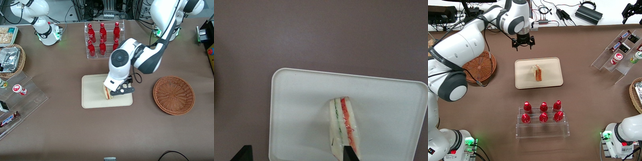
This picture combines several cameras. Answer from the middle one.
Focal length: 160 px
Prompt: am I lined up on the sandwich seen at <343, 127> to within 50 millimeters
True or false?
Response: false

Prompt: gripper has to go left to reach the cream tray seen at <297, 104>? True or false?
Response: true

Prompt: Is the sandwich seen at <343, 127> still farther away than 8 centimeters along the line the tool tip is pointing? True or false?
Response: true

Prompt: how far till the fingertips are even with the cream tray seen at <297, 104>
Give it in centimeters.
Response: 22.9 centimeters

